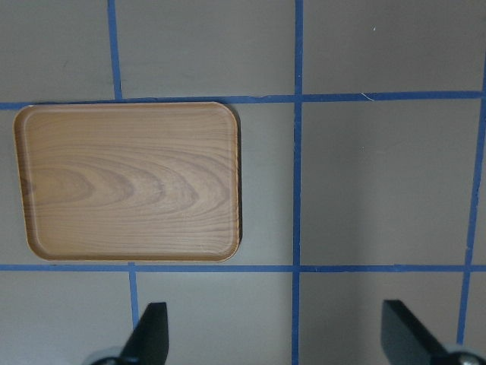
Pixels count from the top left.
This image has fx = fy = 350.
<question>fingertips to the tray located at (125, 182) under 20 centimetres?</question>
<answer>no</answer>
